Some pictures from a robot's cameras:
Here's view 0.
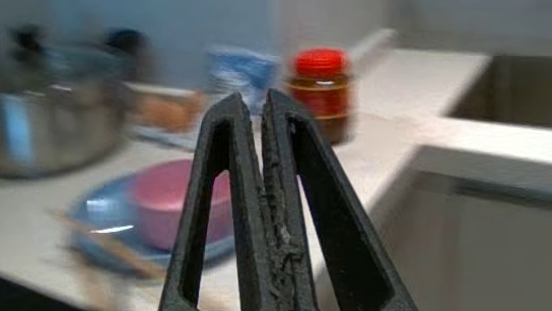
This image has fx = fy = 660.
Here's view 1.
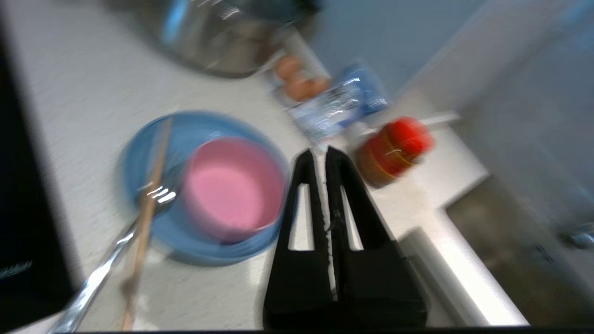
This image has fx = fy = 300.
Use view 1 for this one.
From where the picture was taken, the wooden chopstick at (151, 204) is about 29.9 cm away.
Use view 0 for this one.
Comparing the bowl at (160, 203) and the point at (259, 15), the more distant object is the point at (259, 15).
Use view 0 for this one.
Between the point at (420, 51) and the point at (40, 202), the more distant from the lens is the point at (420, 51).
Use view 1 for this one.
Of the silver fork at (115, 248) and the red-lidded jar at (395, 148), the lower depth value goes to the silver fork.
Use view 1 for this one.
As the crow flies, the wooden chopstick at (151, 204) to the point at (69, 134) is 12.2 cm.
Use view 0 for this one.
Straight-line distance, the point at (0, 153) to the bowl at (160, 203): 29.3 cm.
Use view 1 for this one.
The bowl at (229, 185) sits 34.0 cm from the camera.
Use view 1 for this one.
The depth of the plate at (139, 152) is 31.8 cm.
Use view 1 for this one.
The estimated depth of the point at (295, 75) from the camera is 52.2 cm.
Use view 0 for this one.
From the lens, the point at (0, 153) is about 80.5 cm away.
